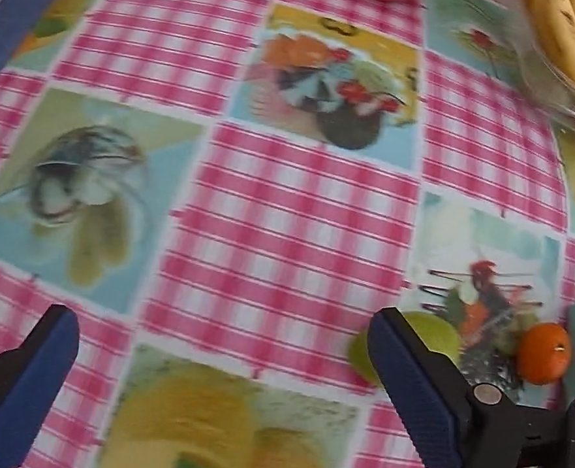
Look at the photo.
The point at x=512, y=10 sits twenty-six centimetres from the camera.
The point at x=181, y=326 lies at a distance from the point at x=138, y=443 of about six centimetres.
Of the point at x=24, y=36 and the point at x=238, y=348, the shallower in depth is the point at x=238, y=348.
